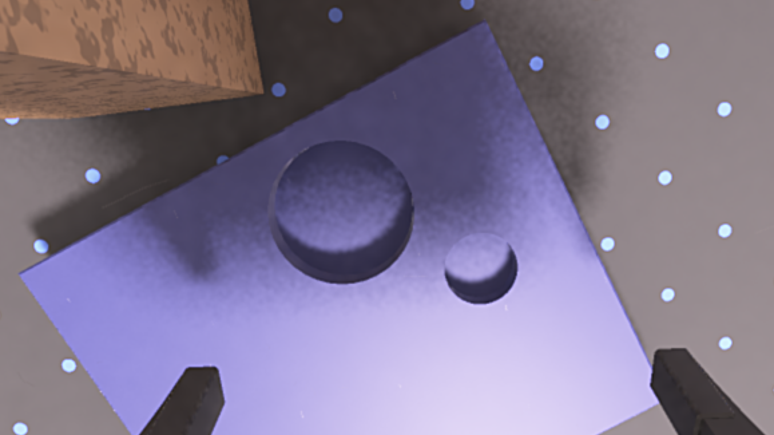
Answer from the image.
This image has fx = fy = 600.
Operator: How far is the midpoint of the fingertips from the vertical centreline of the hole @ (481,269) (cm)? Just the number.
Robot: 1.8
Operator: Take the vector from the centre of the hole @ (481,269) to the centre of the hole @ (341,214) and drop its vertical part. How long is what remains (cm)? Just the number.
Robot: 3.3
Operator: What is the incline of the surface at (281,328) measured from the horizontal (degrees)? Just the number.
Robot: 0
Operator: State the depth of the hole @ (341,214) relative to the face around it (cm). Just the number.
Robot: 0.8
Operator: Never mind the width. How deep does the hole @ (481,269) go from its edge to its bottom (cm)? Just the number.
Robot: 0.6
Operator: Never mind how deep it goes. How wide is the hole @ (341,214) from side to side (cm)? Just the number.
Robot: 3.1
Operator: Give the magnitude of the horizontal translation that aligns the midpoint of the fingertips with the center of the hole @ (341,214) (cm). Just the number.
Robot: 3.2
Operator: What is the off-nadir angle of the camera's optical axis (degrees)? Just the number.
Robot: 10
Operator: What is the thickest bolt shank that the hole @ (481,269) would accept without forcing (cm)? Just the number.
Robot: 1.6
